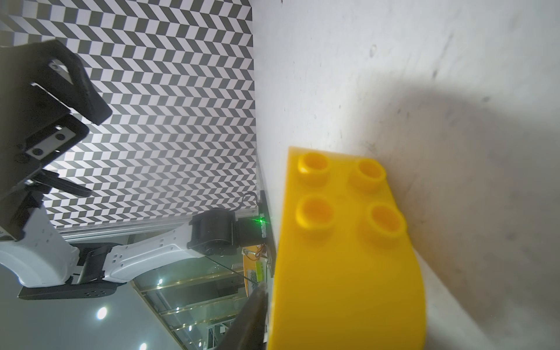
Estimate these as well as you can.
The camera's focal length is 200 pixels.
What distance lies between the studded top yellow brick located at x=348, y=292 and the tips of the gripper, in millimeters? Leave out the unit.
55
